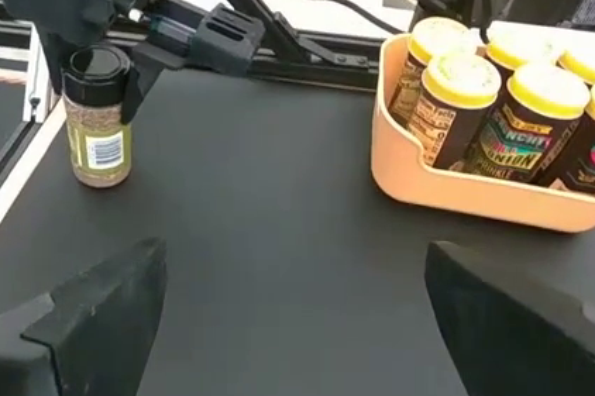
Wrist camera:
(1) I want to point straight at the dark-lidded jar at x=95, y=75. In my camera view, up or down?
Solution: up
(2) My fingers vs the dark-lidded jar at x=95, y=75: how far apart, left to right? (Unit: mm)
Solution: 116 left
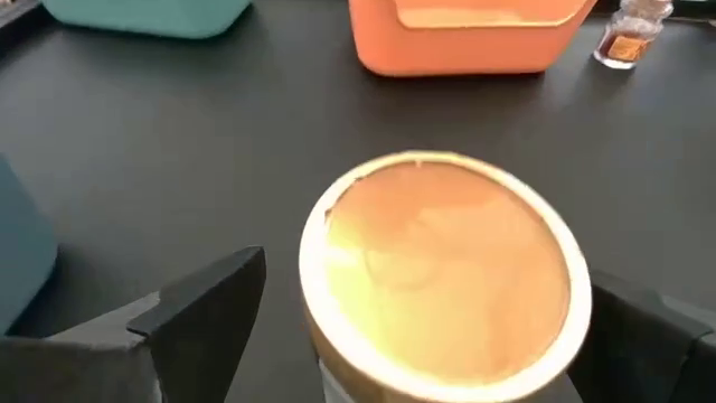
(3) I want to point straight at the teal bin at x=177, y=18. In my camera view, up or down?
Solution: up
(4) My fingers vs the small jar: how far apart, left to right? (Unit: mm)
Solution: 227 right
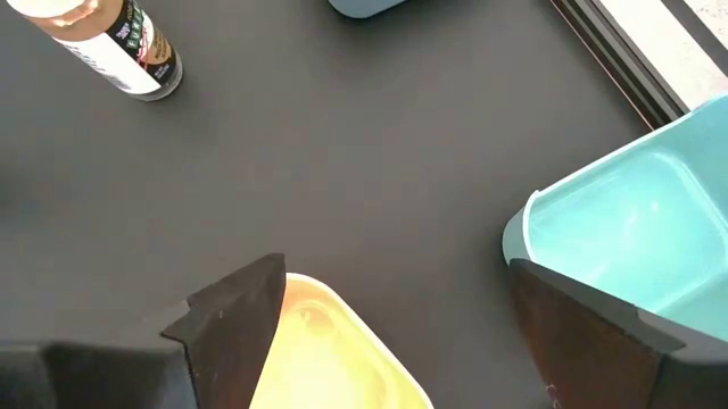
(5) My fingers vs the teal bin at x=622, y=226: how far apart, left to right? (Unit: mm)
Solution: 204 right
